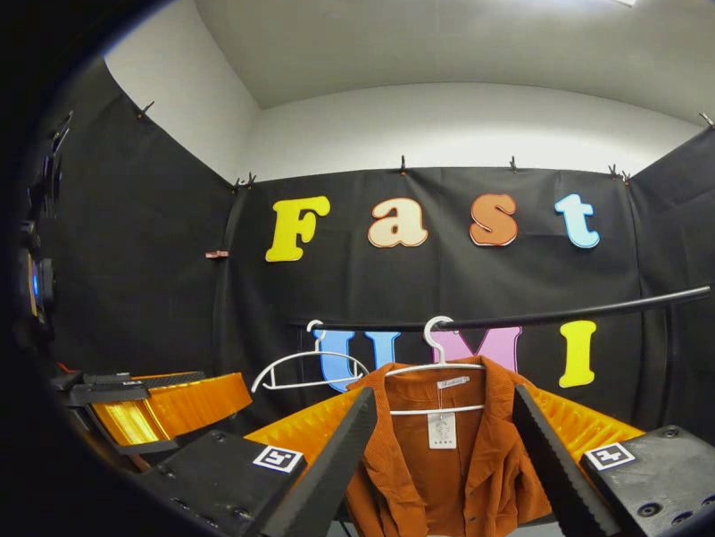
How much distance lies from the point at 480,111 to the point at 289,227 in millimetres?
1604

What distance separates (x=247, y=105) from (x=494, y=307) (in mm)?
2426

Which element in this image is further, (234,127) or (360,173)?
(234,127)

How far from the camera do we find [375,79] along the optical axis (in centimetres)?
184.2

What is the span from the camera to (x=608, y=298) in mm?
796

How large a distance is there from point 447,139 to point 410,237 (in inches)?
39.37

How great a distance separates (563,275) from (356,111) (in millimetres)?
1890

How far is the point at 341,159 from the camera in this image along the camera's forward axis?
68.12 inches

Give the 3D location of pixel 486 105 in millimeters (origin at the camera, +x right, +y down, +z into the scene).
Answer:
(845, -1373, 1623)

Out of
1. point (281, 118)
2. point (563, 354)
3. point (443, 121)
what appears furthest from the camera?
point (281, 118)

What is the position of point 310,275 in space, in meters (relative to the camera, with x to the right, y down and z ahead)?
(-0.191, 0.032, 1.130)

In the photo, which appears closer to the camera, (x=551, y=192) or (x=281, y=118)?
(x=551, y=192)

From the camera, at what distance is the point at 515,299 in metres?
0.918

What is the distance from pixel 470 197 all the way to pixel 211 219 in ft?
3.768

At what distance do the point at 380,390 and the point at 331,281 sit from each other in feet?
2.351

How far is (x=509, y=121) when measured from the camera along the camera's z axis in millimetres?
1535

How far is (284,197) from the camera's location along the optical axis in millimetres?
1263

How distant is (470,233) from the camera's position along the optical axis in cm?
103.3

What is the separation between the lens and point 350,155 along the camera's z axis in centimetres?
172.2

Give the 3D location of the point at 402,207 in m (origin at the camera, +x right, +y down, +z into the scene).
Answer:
(0.176, -0.282, 1.137)

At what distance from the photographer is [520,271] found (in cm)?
93.9

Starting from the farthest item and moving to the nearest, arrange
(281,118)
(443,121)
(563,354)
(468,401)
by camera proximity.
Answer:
1. (281,118)
2. (443,121)
3. (563,354)
4. (468,401)

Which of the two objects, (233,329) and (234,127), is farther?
(234,127)
